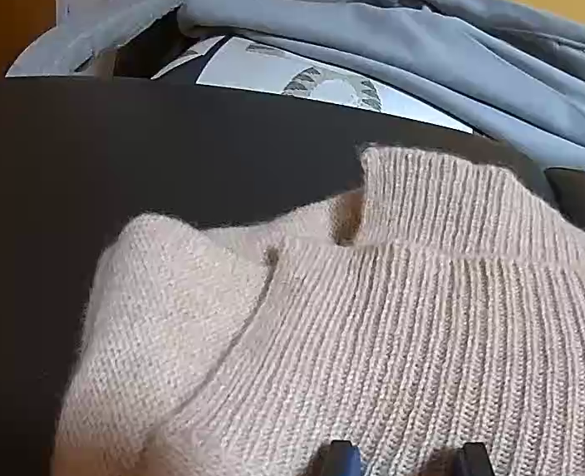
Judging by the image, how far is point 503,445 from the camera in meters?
0.105

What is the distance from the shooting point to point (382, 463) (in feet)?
0.345

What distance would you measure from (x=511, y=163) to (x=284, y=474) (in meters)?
0.254

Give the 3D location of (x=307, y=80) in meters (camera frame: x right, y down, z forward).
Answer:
(0.011, -0.176, 0.556)

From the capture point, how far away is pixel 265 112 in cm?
30.5

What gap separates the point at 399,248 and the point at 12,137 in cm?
23.8

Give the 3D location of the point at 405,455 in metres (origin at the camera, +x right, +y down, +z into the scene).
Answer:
(0.025, 0.049, 0.106)

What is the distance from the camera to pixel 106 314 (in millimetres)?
134

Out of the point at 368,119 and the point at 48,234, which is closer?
the point at 48,234

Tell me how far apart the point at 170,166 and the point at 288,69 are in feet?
1.192

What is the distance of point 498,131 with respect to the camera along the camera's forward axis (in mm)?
529

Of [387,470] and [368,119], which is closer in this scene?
[387,470]

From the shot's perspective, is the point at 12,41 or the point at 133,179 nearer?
the point at 133,179

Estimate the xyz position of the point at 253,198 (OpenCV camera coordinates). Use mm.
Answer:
(-18, -18, 228)

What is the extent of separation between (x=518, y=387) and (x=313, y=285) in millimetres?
64

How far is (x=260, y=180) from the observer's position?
241 millimetres

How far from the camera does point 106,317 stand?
133 millimetres

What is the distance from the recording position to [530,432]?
0.107m

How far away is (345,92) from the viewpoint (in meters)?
0.547

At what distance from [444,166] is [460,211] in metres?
0.022

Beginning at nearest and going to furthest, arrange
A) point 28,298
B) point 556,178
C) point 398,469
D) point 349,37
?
point 398,469 < point 28,298 < point 556,178 < point 349,37

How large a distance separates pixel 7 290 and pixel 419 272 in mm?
144

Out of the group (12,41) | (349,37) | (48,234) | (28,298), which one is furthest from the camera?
(12,41)
